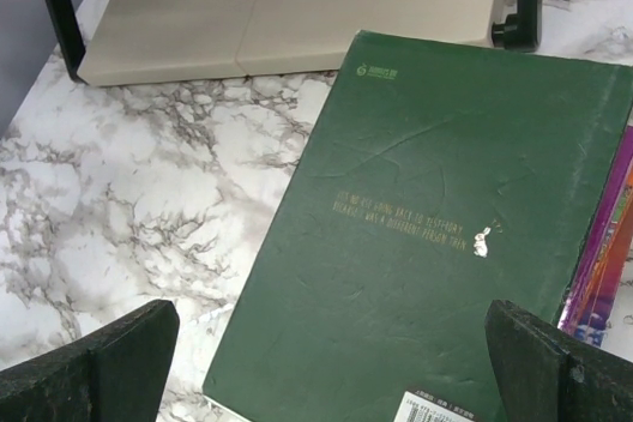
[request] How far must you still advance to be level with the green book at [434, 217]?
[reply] 8.5 centimetres
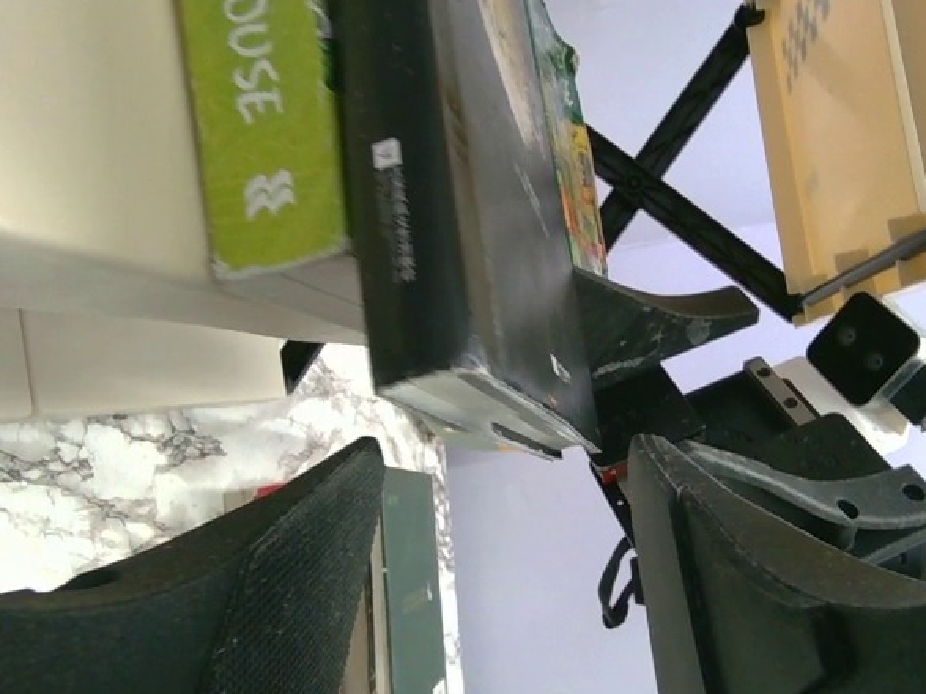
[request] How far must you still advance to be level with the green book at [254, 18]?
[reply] 2.2 centimetres
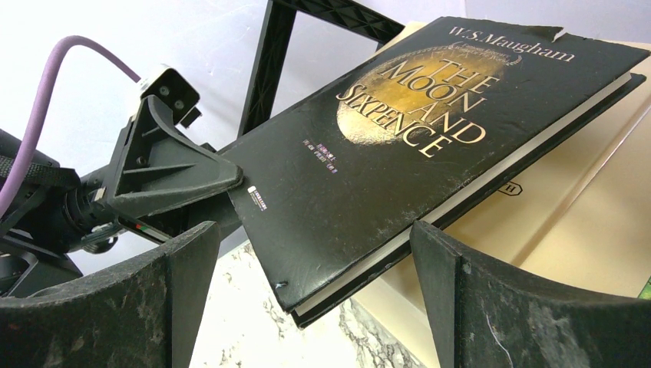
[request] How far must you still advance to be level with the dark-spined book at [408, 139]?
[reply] 5.0 centimetres
